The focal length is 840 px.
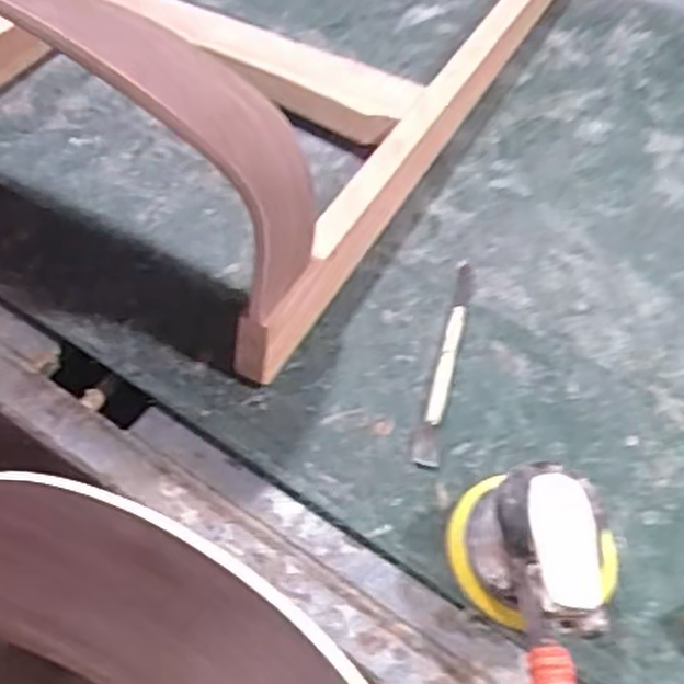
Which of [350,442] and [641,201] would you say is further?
[641,201]

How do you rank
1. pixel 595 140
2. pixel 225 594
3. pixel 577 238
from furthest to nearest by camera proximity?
pixel 595 140 > pixel 577 238 > pixel 225 594

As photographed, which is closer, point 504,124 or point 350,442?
point 350,442

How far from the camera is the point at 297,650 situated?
0.583 m

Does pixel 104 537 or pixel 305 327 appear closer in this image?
pixel 104 537

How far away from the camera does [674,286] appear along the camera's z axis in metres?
0.770

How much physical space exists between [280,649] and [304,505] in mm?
102

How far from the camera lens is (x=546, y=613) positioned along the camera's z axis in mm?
521

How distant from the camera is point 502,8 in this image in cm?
92.5

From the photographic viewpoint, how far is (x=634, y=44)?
97.6 cm

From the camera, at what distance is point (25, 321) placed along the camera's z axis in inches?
28.72

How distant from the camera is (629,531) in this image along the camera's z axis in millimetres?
629

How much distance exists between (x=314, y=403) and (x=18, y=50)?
1.841 feet

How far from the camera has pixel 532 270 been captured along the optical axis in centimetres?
76.5

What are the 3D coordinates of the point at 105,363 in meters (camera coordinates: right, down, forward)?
(-0.201, 0.018, 0.710)

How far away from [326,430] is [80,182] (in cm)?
36.8

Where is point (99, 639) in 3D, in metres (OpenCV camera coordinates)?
(-0.186, 0.227, 0.652)

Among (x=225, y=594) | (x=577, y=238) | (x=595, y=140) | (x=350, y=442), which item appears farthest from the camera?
(x=595, y=140)

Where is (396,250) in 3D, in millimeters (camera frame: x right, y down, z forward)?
(51, -86, 780)

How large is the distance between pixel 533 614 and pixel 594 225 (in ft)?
1.341

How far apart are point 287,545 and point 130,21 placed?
1.385 feet

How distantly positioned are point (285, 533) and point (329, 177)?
374 mm

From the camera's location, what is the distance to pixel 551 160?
0.859 metres
